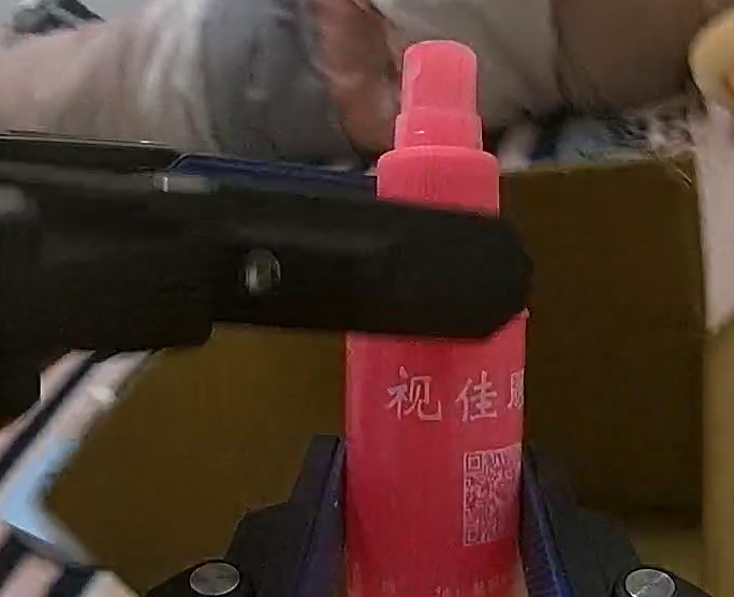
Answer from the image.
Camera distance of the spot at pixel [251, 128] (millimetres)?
~732 mm
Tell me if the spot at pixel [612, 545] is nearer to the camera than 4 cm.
no
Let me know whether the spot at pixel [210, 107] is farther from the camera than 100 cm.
no
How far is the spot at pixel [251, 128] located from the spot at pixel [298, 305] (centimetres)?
~69 cm
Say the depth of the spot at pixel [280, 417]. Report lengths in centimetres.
~22 cm
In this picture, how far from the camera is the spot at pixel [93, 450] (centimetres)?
~16 cm
